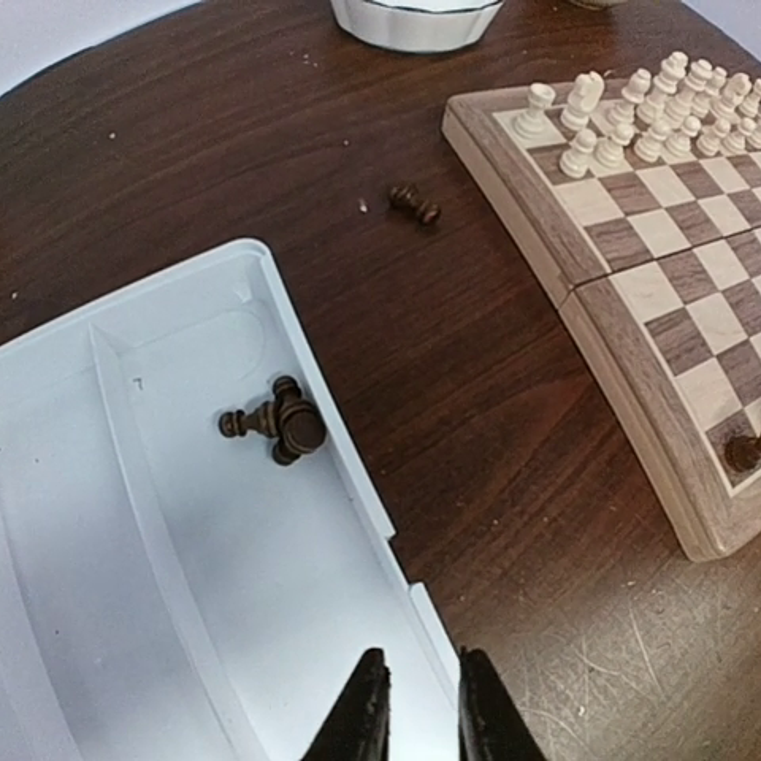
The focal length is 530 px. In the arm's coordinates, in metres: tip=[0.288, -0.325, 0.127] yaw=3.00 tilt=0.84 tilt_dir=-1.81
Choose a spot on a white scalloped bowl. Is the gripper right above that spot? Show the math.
White scalloped bowl: at (414, 18)
Going straight down, the gripper lands at: (391, 642)
Gap right in the image: about -0.002 m
Gap up in the image: about 0.356 m
Image right, in the arm's axes = (cos(yaw), sin(yaw)) = (cos(3.00), sin(3.00)) = (-0.990, 0.141)
Image up, in the arm's axes = (-sin(yaw), cos(yaw)) = (-0.141, -0.990)
Move = gap right * image right + gap up * image up = -0.002 * (-0.990, 0.141) + 0.356 * (-0.141, -0.990) = (-0.048, -0.353) m
Target = tip + move = (0.288, -0.325) + (-0.048, -0.353) = (0.240, -0.678) m
Length of the move = sqrt((-0.048)^2 + (-0.353)^2) = 0.356 m
Lined up (within 0.02 m)? 0.356 >= 0.02, so no
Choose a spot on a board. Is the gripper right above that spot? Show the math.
Board: at (644, 303)
Going straight down, the gripper lands at: (391, 642)
Gap right in the image: about 0.116 m
Gap up in the image: about 0.150 m
Image right, in the arm's axes = (cos(yaw), sin(yaw)) = (cos(3.00), sin(3.00)) = (-0.990, 0.141)
Image up, in the arm's axes = (-sin(yaw), cos(yaw)) = (-0.141, -0.990)
Move = gap right * image right + gap up * image up = 0.116 * (-0.990, 0.141) + 0.150 * (-0.141, -0.990) = (-0.136, -0.132) m
Target = tip + move = (0.288, -0.325) + (-0.136, -0.132) = (0.152, -0.457) m
Length of the move = sqrt((-0.136)^2 + (-0.132)^2) = 0.190 m
Lined up (within 0.02 m)? 0.190 >= 0.02, so no
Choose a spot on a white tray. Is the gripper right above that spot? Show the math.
White tray: at (27, 525)
Going straight down, the gripper lands at: (391, 642)
Gap right in the image: about -0.165 m
Gap up in the image: about 0.032 m
Image right, in the arm's axes = (cos(yaw), sin(yaw)) = (cos(3.00), sin(3.00)) = (-0.990, 0.141)
Image up, in the arm's axes = (-sin(yaw), cos(yaw)) = (-0.141, -0.990)
Move = gap right * image right + gap up * image up = -0.165 * (-0.990, 0.141) + 0.032 * (-0.141, -0.990) = (0.159, -0.055) m
Target = tip + move = (0.288, -0.325) + (0.159, -0.055) = (0.447, -0.380) m
Length of the move = sqrt(0.159^2 + (-0.055)^2) = 0.168 m
Lined up (within 0.02 m)? 0.168 >= 0.02, so no
